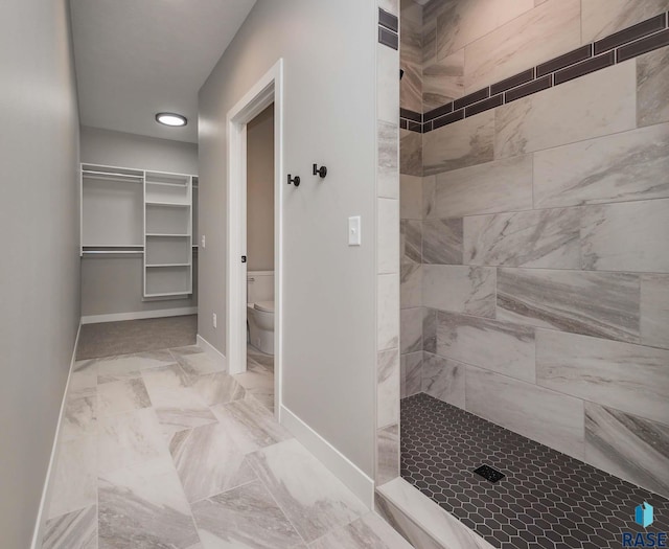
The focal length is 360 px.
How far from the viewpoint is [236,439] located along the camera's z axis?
1896 mm

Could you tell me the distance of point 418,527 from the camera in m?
1.21

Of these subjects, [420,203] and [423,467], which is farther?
[420,203]

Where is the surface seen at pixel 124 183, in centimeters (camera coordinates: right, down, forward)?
(-292, -126, 507)

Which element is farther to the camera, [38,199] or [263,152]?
[263,152]

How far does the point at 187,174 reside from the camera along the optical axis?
17.8ft

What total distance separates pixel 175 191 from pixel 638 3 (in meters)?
5.35

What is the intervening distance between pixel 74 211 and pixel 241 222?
1.66 metres

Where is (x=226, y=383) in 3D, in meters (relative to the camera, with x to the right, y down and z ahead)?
(-0.80, 0.81, 2.71)

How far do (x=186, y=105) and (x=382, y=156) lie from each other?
351cm

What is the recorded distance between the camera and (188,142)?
17.9 ft

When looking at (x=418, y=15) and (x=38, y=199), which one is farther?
(x=418, y=15)

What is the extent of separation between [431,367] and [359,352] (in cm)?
109

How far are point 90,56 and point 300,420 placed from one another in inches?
134

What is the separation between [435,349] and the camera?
2.39 meters

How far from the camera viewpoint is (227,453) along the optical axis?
1.77m

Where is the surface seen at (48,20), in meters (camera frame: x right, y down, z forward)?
(-1.19, -1.05, 1.51)

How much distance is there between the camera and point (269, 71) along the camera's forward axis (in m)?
2.23

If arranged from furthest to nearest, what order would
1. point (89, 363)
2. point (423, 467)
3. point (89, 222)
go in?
point (89, 222) → point (89, 363) → point (423, 467)

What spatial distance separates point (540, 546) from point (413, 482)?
47cm

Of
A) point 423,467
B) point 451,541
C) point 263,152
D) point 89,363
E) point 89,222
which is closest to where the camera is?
point 451,541

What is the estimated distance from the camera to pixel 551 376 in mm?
1773

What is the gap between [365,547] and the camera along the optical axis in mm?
1232
